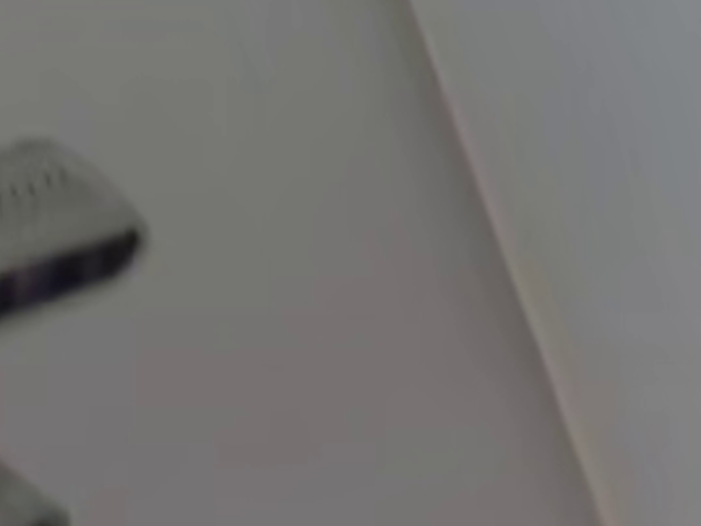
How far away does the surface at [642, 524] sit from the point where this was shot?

90.8 cm

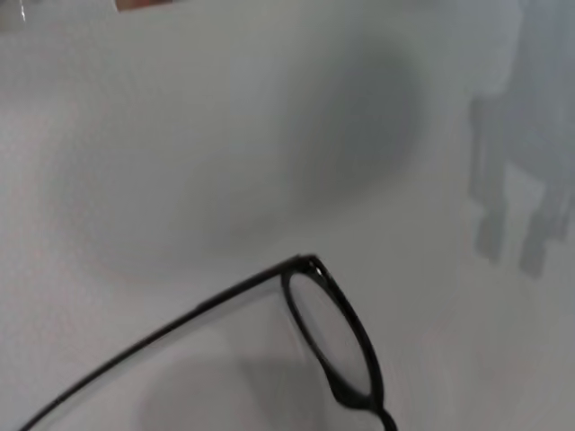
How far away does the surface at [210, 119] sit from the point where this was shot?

22.4 cm

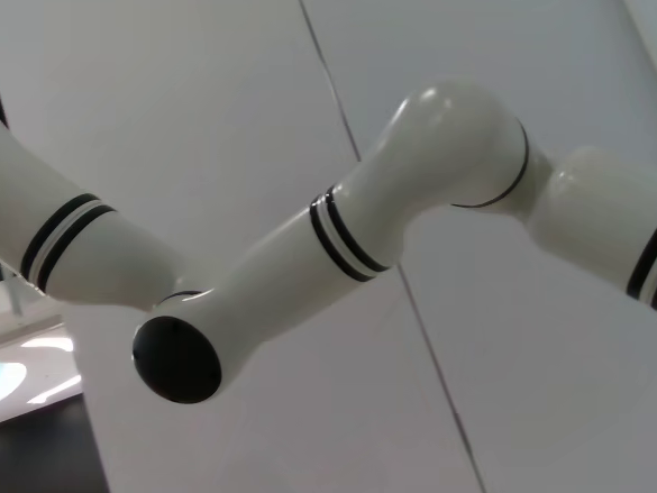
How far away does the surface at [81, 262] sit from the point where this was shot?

46.5 cm

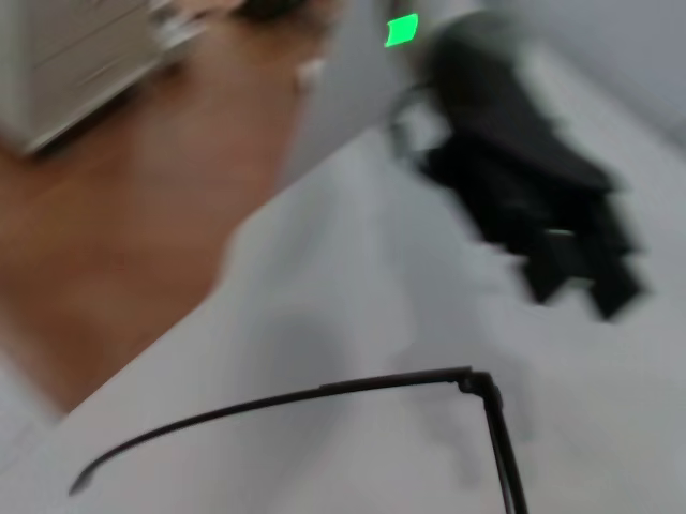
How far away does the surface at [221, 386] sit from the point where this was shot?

32.1 cm

